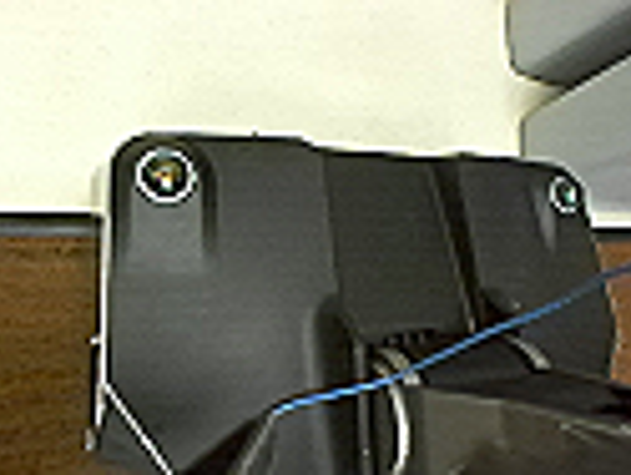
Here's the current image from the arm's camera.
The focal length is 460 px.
Quick one: depth of point (365, 93) in cm?

approx. 89.7cm

camera to point (532, 351) distance pls
(Unit: cm)

approx. 44.7cm

Point (174, 209) is how far from point (365, 93) in cm?

approx. 56.2cm

Depth of point (174, 209) from the viewer in cm?

approx. 45.7cm

